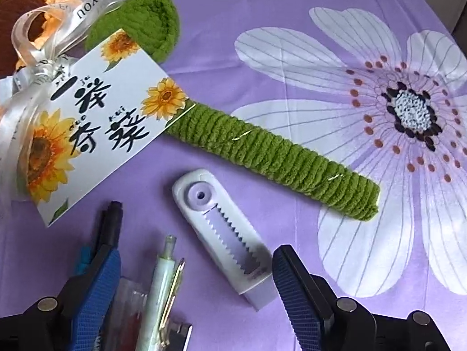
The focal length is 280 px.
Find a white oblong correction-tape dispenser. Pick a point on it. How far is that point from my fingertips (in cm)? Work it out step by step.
Where the fingertips would meet: pixel (199, 252), depth ≈ 12.9 cm
White oblong correction-tape dispenser: pixel (220, 225), depth ≈ 13.2 cm
Ahead = object depth − fingertip depth = 13.2 − 12.9 = 0.3 cm
Right of the fingertips ≈ 1.0 cm
Down from the fingertips ≈ -1.3 cm
Straight-line distance = √(ahead² + right² + down²) = √(0.3² + 1.0² + (-1.3)²) = 1.7 cm
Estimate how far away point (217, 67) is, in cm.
18.6
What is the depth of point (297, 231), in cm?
13.6
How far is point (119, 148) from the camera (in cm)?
14.4
